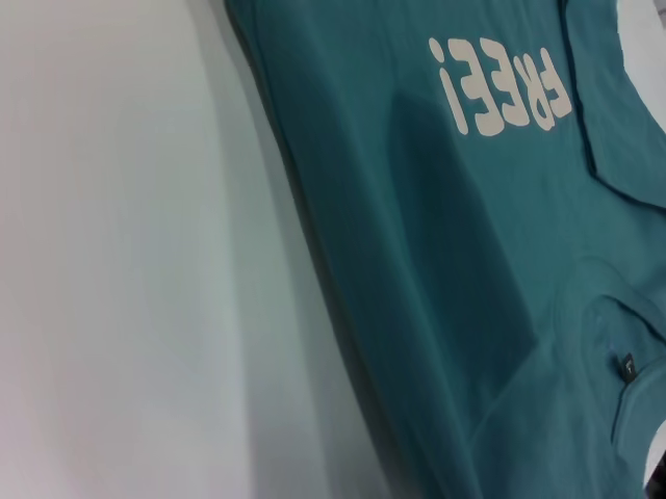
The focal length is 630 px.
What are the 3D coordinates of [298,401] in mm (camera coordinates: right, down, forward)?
(-8, 44, 190)

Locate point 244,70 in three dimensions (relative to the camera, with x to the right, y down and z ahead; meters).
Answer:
(-0.028, -0.062, 0.215)

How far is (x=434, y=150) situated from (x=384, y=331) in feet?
0.295

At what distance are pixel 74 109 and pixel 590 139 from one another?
0.370m

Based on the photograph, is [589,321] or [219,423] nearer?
[219,423]

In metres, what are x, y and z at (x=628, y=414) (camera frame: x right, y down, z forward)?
(0.167, 0.089, 0.354)

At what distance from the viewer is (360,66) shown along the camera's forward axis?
0.257m

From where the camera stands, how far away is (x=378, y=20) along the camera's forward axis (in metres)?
0.270

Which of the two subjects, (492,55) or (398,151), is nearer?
(398,151)

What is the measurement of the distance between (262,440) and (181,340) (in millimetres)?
37

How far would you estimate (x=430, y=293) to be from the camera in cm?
23.8

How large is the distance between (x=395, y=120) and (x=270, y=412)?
0.449 ft

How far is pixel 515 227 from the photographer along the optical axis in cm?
31.5

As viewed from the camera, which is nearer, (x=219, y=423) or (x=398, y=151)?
(x=219, y=423)

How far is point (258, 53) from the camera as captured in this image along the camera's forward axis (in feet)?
0.711

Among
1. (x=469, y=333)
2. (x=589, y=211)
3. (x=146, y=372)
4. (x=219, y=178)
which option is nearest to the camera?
(x=146, y=372)

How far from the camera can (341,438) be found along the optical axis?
0.199 metres

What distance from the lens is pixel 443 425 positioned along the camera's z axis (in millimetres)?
197

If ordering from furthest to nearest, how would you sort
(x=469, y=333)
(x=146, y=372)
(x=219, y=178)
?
(x=469, y=333) → (x=219, y=178) → (x=146, y=372)

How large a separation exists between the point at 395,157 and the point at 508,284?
0.224ft

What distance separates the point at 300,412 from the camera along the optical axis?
0.623ft

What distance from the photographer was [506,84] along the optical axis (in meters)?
0.368

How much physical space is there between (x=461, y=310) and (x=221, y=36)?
0.421ft
